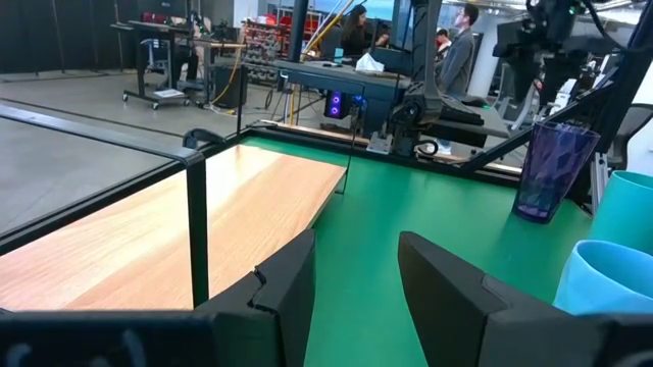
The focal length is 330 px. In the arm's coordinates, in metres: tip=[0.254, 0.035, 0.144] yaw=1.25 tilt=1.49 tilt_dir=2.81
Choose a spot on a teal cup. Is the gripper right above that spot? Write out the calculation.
Teal cup: pixel (622, 224)
Where the gripper would land: below the image
Error right in the image: about 0.335 m
Error up in the image: about 0.226 m
Image right, in the arm's axes = (cos(yaw), sin(yaw)) = (cos(1.25), sin(1.25)) = (0.315, 0.949)
Image up, in the arm's axes = (-sin(yaw), cos(yaw)) = (-0.949, 0.315)
Move = error right * image right + error up * image up = 0.335 * (0.315, 0.949) + 0.226 * (-0.949, 0.315) = (-0.109, 0.389) m
New position = tip + move = (0.254, 0.035) + (-0.109, 0.389) = (0.145, 0.424) m
Length of the move = sqrt((-0.109)^2 + 0.389^2) = 0.404 m
Lined up (within 0.02 m)? 0.404 >= 0.02, so no
